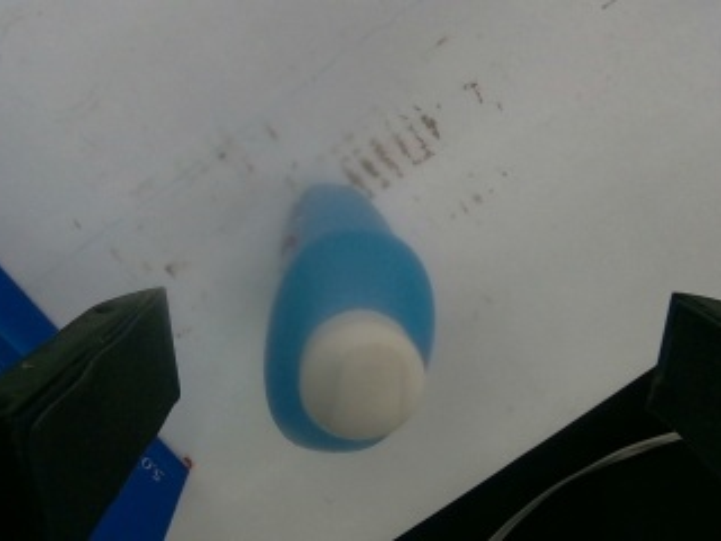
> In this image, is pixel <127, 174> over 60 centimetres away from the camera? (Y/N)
N
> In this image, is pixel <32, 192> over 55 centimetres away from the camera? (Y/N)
N
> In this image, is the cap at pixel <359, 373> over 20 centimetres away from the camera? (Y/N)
N
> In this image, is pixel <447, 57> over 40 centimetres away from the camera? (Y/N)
N
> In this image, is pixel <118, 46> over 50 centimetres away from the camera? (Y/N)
N
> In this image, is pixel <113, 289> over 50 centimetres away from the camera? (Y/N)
N
